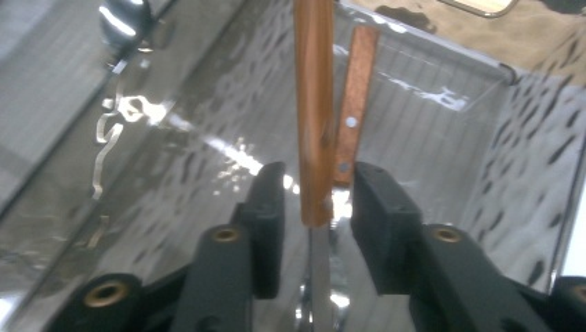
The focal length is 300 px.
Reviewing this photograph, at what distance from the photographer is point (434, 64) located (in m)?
0.21

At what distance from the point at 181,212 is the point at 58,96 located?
0.12 meters

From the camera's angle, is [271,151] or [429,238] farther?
[271,151]

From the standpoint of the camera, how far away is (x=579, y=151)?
11.5cm

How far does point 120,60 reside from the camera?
0.21 m

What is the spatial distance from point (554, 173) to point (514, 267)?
0.04 meters

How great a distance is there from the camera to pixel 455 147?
0.632ft

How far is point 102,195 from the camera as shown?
0.19 metres

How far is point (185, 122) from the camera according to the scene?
0.655 ft

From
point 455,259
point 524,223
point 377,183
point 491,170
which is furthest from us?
point 491,170

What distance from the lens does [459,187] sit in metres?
0.18

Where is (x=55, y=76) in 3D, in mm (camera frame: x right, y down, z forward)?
(-167, -63, 211)

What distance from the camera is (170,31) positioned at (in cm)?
22.2

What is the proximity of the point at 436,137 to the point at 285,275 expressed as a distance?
5.07 inches

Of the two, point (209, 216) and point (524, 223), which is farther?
point (209, 216)

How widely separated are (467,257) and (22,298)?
22.6 cm

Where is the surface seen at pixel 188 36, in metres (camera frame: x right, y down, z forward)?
(-0.076, -0.095, 0.220)
